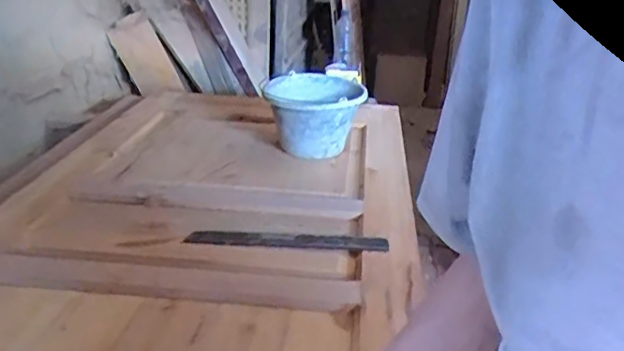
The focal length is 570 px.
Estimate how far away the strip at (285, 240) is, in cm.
104.0
